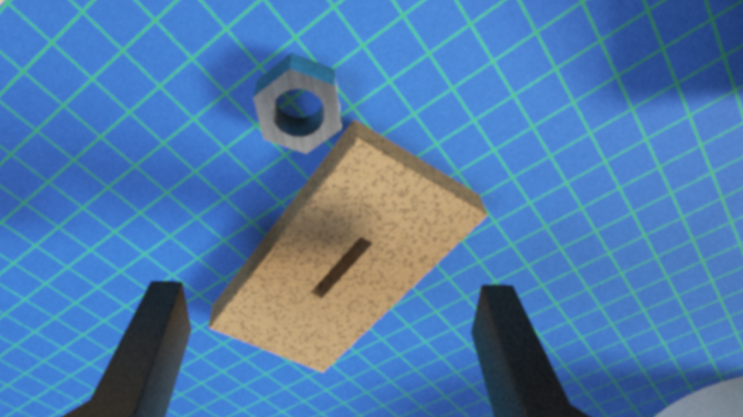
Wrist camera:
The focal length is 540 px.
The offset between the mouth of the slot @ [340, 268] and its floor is 0.3 inches.
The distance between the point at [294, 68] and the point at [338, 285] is 2.7 inches.
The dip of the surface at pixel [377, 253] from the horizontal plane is 1 deg.
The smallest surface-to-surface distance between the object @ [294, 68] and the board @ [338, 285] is 0.2 inches.
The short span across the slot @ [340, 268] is 0.2 inches.
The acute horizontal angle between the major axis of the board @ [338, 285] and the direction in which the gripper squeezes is 57 deg.
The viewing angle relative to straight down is 37 deg.
